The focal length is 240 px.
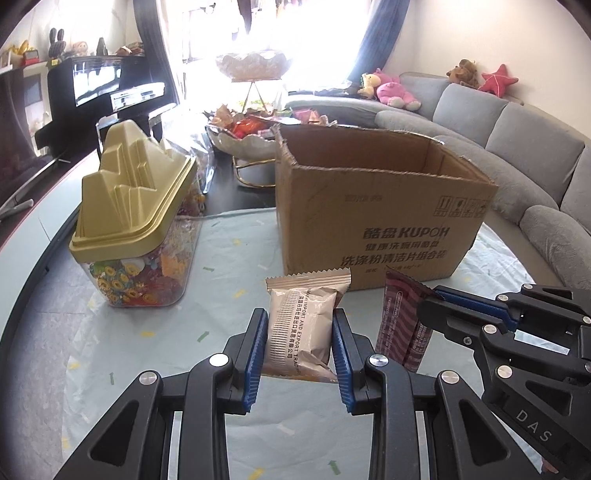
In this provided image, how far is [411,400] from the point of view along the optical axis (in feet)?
0.172

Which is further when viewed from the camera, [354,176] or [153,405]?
[354,176]

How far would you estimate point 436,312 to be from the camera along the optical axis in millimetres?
110

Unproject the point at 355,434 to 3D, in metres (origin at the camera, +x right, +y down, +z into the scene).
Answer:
(0.049, 0.159, 0.146)

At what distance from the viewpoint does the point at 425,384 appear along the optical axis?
2.43 inches

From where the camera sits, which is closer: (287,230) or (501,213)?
(287,230)

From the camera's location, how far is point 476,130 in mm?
1267

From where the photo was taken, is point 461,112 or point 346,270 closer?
point 346,270

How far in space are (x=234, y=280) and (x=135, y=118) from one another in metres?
1.929

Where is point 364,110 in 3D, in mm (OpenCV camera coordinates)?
(538, -1029, 1653)

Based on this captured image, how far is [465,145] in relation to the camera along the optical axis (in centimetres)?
94.2

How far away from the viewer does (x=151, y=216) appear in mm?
197

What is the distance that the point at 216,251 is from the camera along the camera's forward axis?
1.036 ft

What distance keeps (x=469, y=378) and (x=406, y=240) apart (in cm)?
16.7

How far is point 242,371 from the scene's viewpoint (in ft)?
0.230

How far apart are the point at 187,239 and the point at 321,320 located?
0.239m

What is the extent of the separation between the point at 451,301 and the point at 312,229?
0.122 metres
